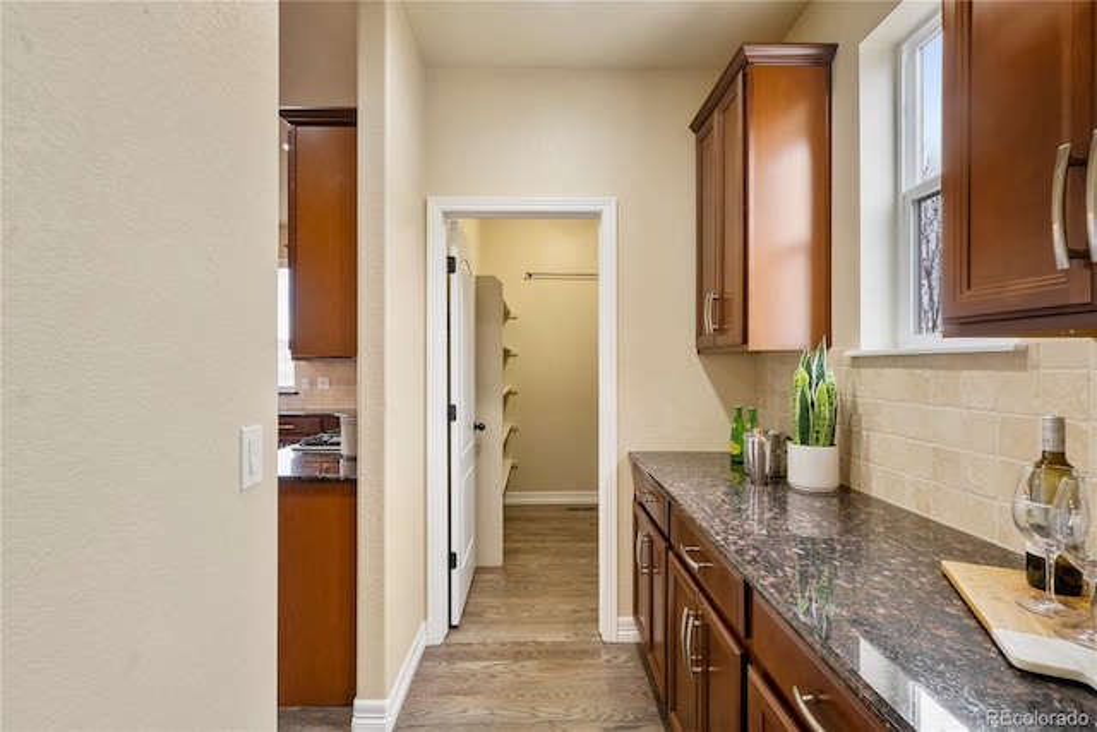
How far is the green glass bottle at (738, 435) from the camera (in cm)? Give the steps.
Opposite edges: (739, 405), (735, 466)
Real size ≈ 25.7 cm
Size in the image = sqrt((739 - 735)^2 + (466 - 405)^2) = 61 px
Focal length ≈ 540 px
Depth = focal length * real size / size in the image = 540 * 25.7 / 61 = 227.5 cm
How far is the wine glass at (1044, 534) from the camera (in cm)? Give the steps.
Opposite edges: (1042, 468), (1047, 617)
Real size ≈ 25.3 cm
Size in the image = sqrt((1047 - 1042)^2 + (617 - 468)^2) = 149 px
Depth = focal length * real size / size in the image = 540 * 25.3 / 149 = 91.7 cm
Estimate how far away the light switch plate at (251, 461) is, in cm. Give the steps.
Opposite edges: (251, 425), (251, 487)
Real size ≈ 11.7 cm
Size in the image = 487 - 425 = 62 px
Depth = focal length * real size / size in the image = 540 * 11.7 / 62 = 101.9 cm
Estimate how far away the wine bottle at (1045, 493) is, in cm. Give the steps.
Opposite edges: (1044, 416), (1057, 594)
Real size ≈ 30.5 cm
Size in the image = sqrt((1057 - 1044)^2 + (594 - 416)^2) = 178 px
Depth = focal length * real size / size in the image = 540 * 30.5 / 178 = 92.5 cm
